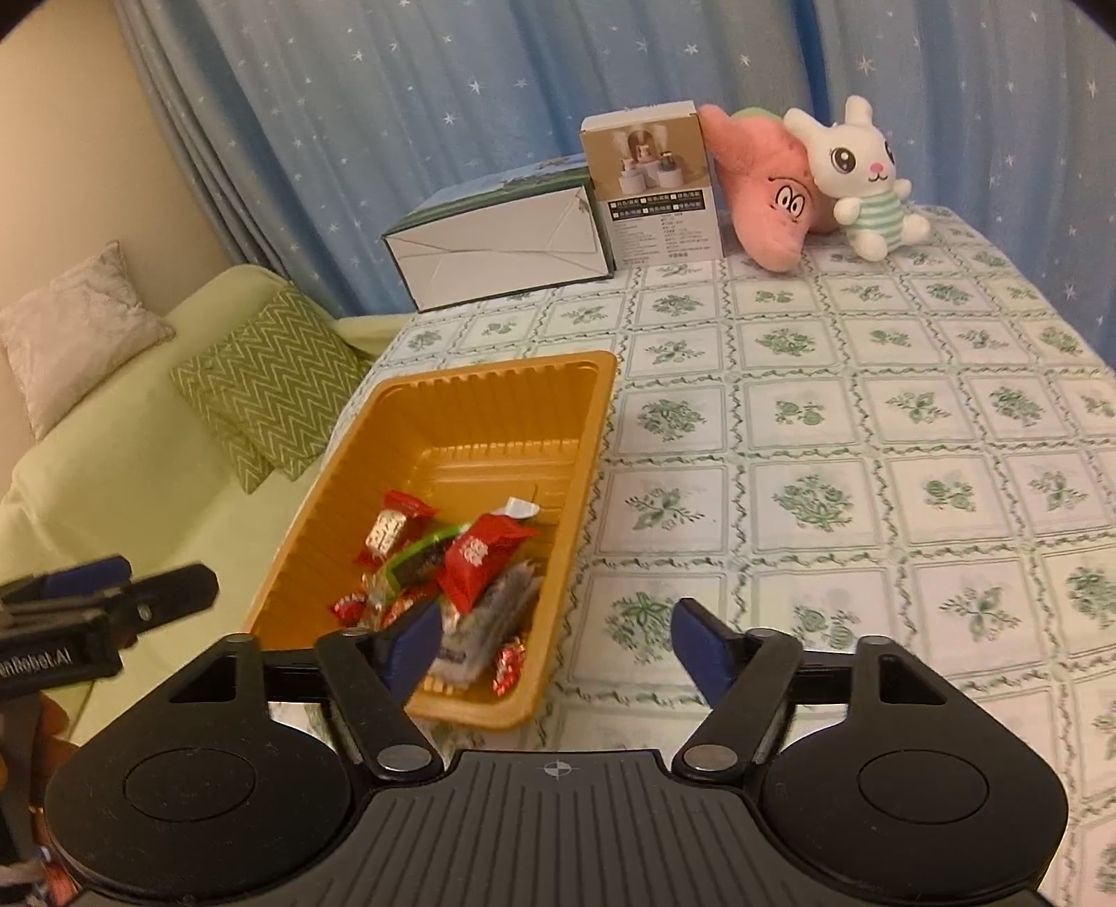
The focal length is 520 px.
Treating the picture as a map oriented with south at the top, which is further south: the pink plush at (x=773, y=197) or the red snack packet at (x=478, y=555)?
the pink plush
Pushing the pink plush at (x=773, y=197) from its left side in the image, would it travel toward the middle or the edge of the photo?
the edge
With the least rotation, the arm should get the pink plush at (x=773, y=197) off the edge of the image. Should the camera yaw left or right?
left
To move the white rabbit plush at (x=850, y=155) farther from the middle of the picture, which way would it have to go, left or right?
right
